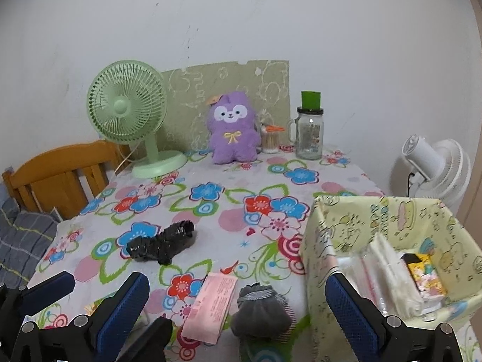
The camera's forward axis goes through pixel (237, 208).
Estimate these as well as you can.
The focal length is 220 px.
From the gripper camera's point of view, where exactly is the green desk fan? Please answer with x, y, z in inches using the axes x right, y down, z forward.

(-9.5, -10.5, 15.2)

how far is the purple plush toy from the camera along each axis (x right, y down, z forward)? give three numbers in inches.

(-0.1, -7.7, 21.3)

